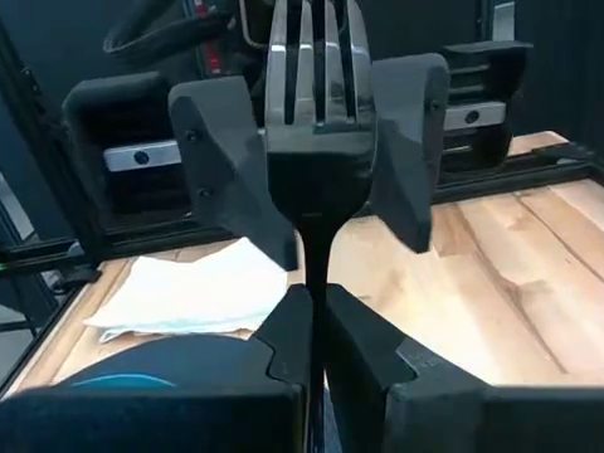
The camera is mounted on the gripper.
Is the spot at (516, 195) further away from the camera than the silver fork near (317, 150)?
Yep.
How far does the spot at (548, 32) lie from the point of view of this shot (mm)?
1263 millimeters.
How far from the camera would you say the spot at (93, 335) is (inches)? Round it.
19 inches.
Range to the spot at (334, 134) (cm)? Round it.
10 centimeters.
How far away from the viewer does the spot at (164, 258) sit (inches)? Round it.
24 inches.
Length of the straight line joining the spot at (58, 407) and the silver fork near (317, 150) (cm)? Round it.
8 centimeters.
